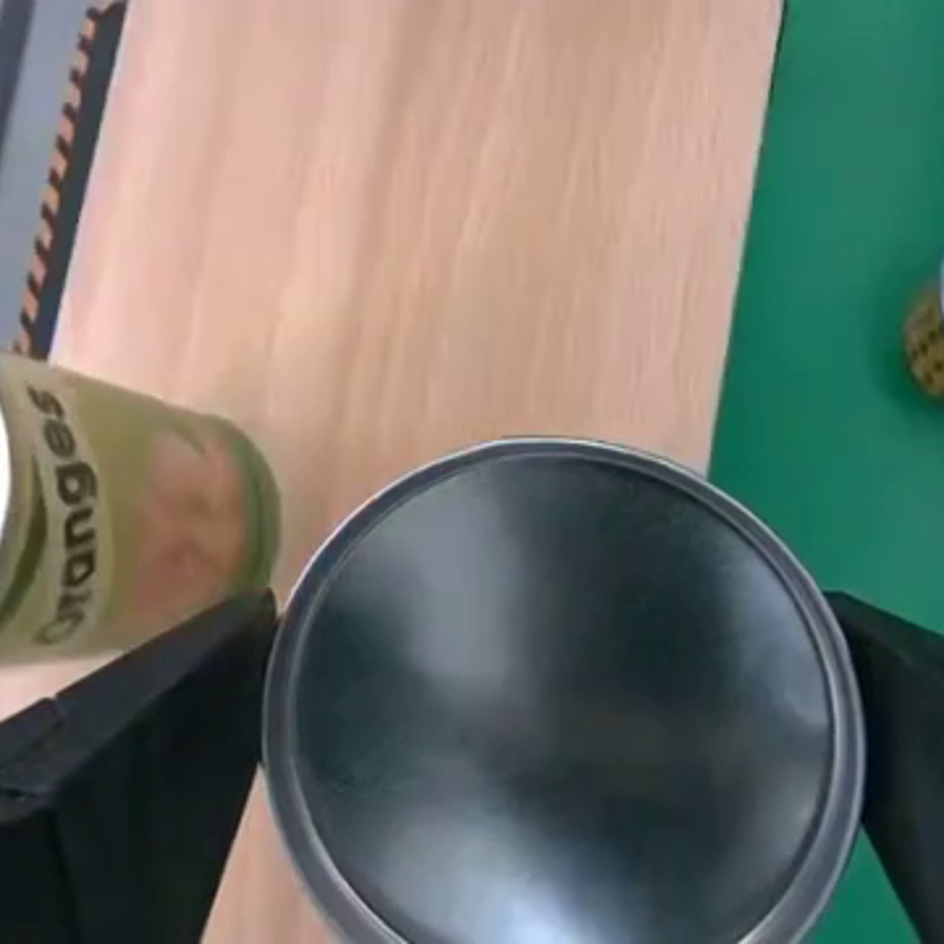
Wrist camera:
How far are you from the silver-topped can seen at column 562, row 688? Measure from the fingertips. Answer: 15 mm.
